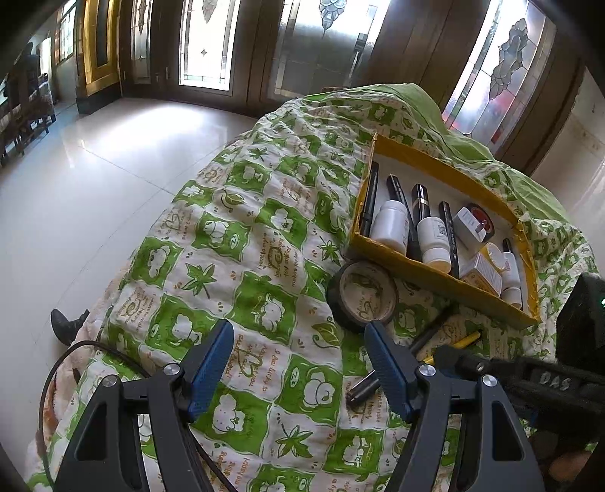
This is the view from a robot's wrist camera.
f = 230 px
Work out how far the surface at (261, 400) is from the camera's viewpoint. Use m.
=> It's about 0.123 m away.
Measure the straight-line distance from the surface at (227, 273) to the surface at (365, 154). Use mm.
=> It's about 256 mm.
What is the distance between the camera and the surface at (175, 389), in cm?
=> About 6.2 cm.
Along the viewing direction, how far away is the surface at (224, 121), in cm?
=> I'd estimate 118.4 cm.
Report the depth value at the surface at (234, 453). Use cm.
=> Around 9.6 cm.
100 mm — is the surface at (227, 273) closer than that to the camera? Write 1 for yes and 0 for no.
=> 0
